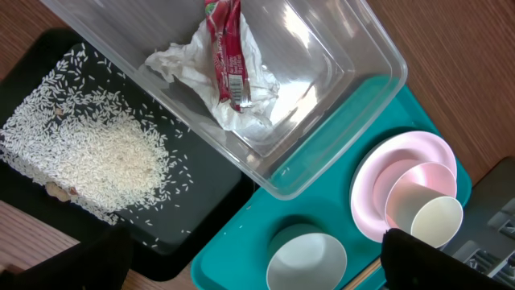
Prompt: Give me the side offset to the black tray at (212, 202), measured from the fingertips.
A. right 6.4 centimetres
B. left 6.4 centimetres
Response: B. left 6.4 centimetres

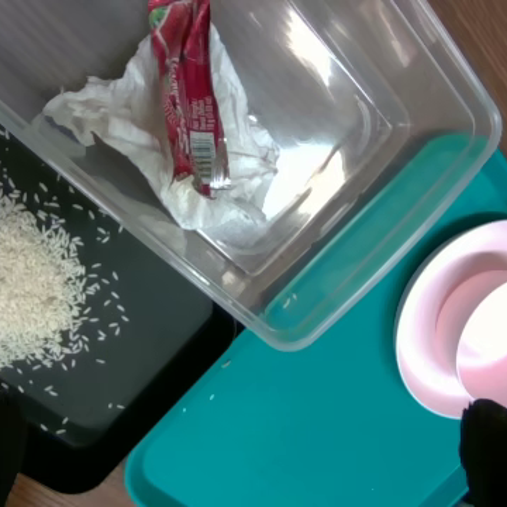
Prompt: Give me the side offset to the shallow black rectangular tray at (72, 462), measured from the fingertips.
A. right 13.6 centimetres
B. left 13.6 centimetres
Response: B. left 13.6 centimetres

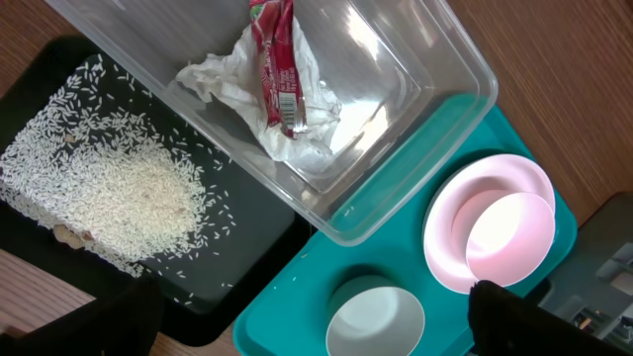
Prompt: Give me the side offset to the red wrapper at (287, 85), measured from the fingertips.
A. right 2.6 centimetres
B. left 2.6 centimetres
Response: B. left 2.6 centimetres

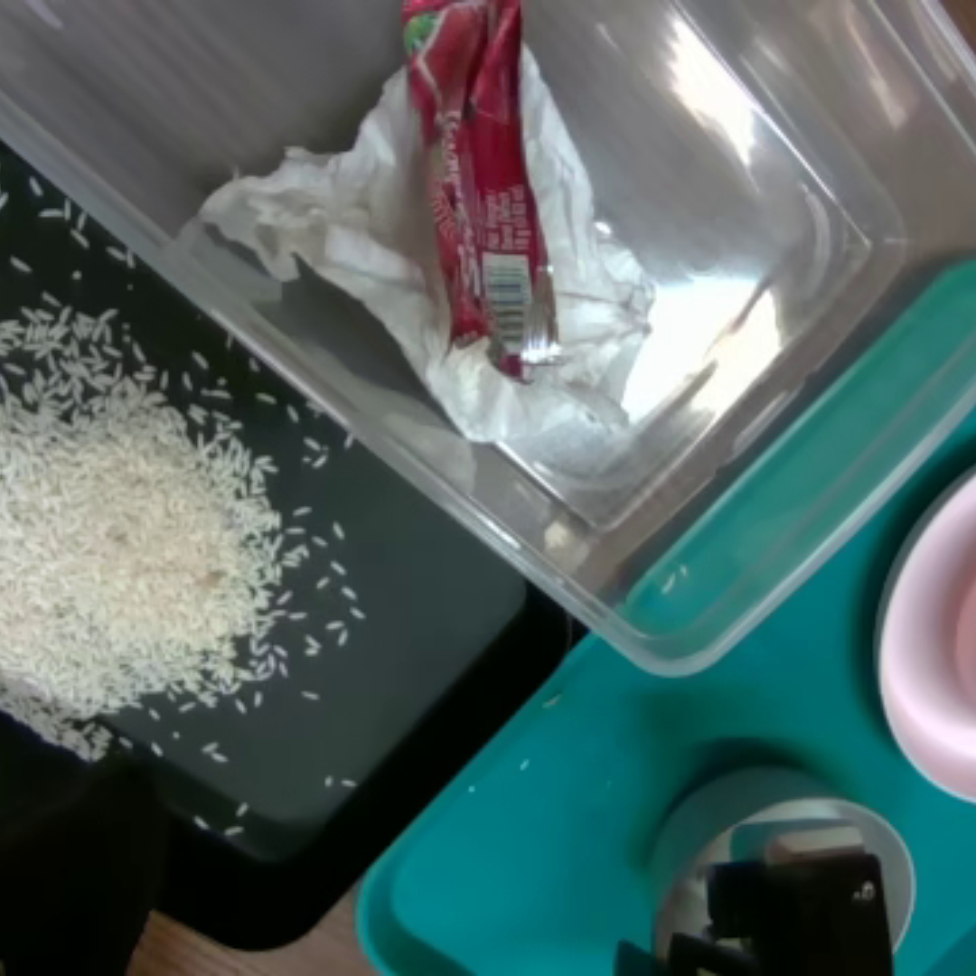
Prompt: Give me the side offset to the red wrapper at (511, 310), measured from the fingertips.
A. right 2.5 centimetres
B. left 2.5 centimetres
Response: B. left 2.5 centimetres

